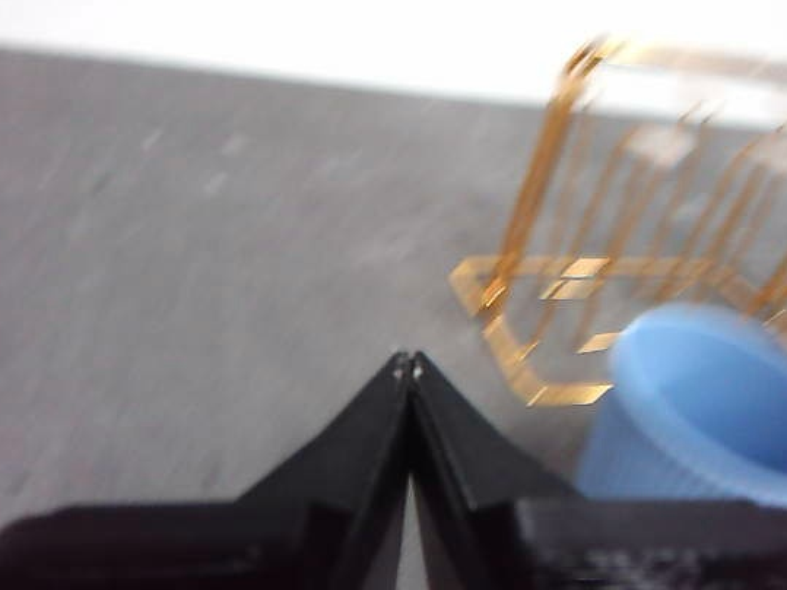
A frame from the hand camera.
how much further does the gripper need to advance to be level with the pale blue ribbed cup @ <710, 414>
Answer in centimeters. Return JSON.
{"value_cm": 12}
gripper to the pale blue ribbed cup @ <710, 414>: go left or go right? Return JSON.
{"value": "right"}
